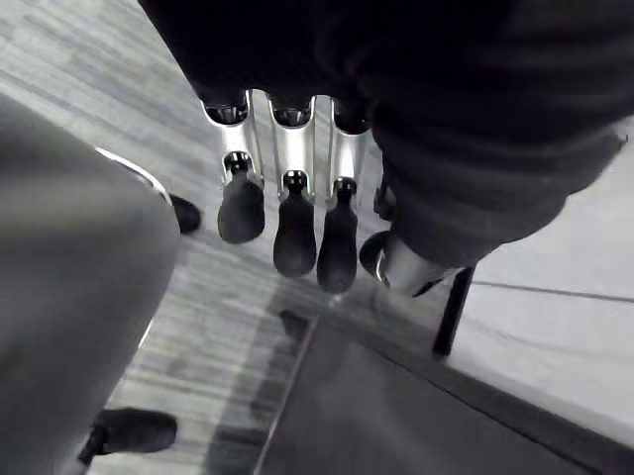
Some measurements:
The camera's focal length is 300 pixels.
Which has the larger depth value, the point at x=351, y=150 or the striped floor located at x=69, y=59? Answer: The striped floor located at x=69, y=59
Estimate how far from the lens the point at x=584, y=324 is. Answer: About 620 mm
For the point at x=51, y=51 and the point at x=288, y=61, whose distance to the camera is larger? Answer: The point at x=51, y=51
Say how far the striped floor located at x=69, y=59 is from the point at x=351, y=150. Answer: About 710 mm
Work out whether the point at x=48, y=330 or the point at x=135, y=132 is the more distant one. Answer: The point at x=135, y=132
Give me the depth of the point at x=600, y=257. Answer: About 640 mm
